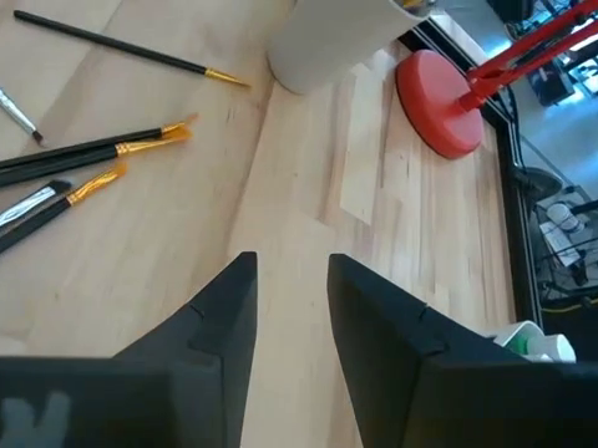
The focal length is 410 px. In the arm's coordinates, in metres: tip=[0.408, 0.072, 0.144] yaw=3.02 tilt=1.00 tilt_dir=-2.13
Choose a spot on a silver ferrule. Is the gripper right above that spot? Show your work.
Silver ferrule: at (8, 105)
Where the gripper would land: (127, 372)
Gap right in the image ~ -0.096 m
Gap up in the image ~ 0.132 m
Image right, in the arm's axes = (cos(yaw), sin(yaw)) = (cos(3.02), sin(3.02)) = (-0.993, 0.121)
Image up, in the arm's axes = (-sin(yaw), cos(yaw)) = (-0.121, -0.993)
Move = gap right * image right + gap up * image up = -0.096 * (-0.993, 0.121) + 0.132 * (-0.121, -0.993) = (0.079, -0.143) m
Goal = tip + move = (0.408, 0.072) + (0.079, -0.143) = (0.487, -0.071) m
Distance to move = sqrt(0.079**2 + (-0.143)**2) = 0.163 m
Lined up (within 0.02 m)? 0.163 >= 0.02, so no
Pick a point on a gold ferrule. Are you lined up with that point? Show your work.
Gold ferrule: at (112, 174)
Where the gripper would land: (127, 372)
Gap right in the image ~ -0.032 m
Gap up in the image ~ 0.111 m
Image right, in the arm's axes = (cos(yaw), sin(yaw)) = (cos(3.02), sin(3.02)) = (-0.993, 0.121)
Image up, in the arm's axes = (-sin(yaw), cos(yaw)) = (-0.121, -0.993)
Move = gap right * image right + gap up * image up = -0.032 * (-0.993, 0.121) + 0.111 * (-0.121, -0.993) = (0.018, -0.114) m
Goal = tip + move = (0.408, 0.072) + (0.018, -0.114) = (0.426, -0.042) m
Distance to move = sqrt(0.018**2 + (-0.114)**2) = 0.115 m
Lined up (within 0.02 m)? 0.115 >= 0.02, so no
